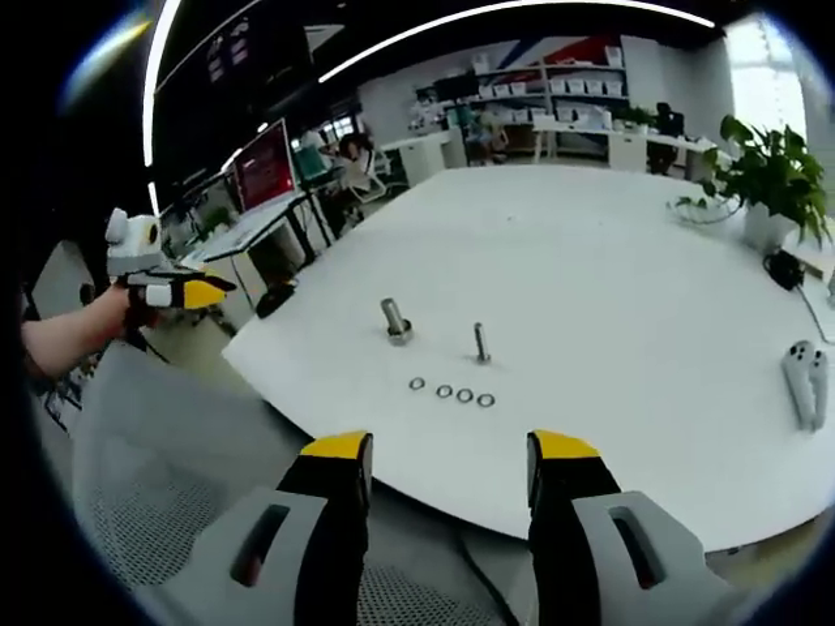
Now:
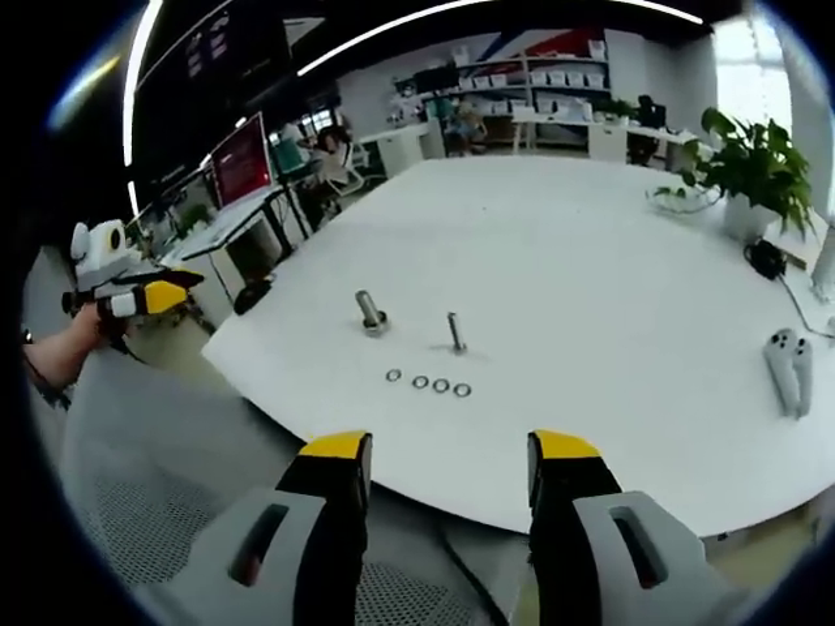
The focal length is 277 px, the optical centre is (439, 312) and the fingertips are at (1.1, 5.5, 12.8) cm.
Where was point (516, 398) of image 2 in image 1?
[537, 408]
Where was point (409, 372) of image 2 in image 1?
[432, 381]
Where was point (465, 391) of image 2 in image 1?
[488, 402]
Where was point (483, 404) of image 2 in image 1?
[505, 414]
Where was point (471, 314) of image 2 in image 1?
[496, 324]
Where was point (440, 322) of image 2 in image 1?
[465, 332]
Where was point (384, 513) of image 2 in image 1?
[403, 521]
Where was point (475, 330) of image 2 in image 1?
[500, 340]
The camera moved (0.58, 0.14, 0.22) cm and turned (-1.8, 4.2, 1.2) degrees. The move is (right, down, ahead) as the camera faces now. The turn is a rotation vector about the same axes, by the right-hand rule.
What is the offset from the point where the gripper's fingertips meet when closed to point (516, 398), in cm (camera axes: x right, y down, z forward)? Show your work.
Same point in image 1: (537, 408)
Lens distortion: small
Without the rotation = (537, 408) rotated by (1.8, -4.2, -1.2) degrees = (516, 395)
Disparity in y = 395 - 398 = -3 px, too small to triangulate
Estimated depth ≈ 26.9 cm
Right of the camera ≈ 7.9 cm
Down from the camera ≈ 8.9 cm
Offset = (right, down, depth) - fingertips = (7.9, 8.9, 26.9) - (1.1, 5.5, 12.8) = (6.8, 3.4, 14.1) cm
Is that point where the fingertips would close? no
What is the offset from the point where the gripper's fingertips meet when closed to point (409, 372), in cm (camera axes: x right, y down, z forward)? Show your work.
Same point in image 1: (432, 381)
Lens distortion: small
Without the rotation = (432, 381) rotated by (1.8, -4.2, -1.2) degrees = (413, 372)
Disparity in x = 413 - 409 = 4 px, too small to triangulate
Estimated depth ≈ 32.2 cm
Right of the camera ≈ -3.6 cm
Down from the camera ≈ 7.1 cm
Offset = (right, down, depth) - fingertips = (-3.6, 7.1, 32.2) - (1.1, 5.5, 12.8) = (-4.7, 1.6, 19.4) cm
Is that point where the fingertips would close? no
